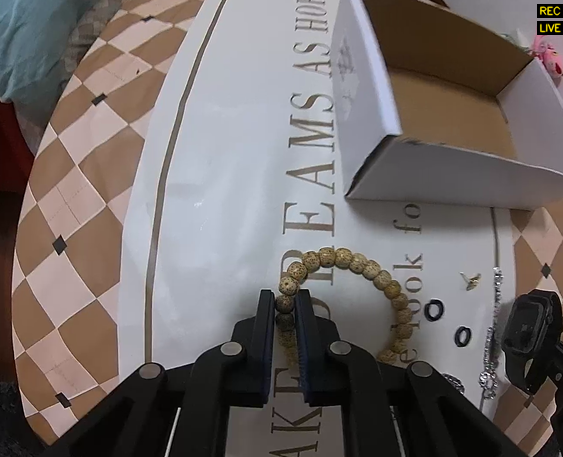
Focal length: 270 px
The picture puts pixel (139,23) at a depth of 18.6 centimetres.
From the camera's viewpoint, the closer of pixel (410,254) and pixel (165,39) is pixel (410,254).
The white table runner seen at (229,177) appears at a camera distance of 14.9 centimetres.
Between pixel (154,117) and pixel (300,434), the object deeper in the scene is pixel (154,117).
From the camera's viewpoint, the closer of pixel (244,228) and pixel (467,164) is pixel (467,164).
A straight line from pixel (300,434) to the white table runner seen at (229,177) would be 15.7 centimetres long.
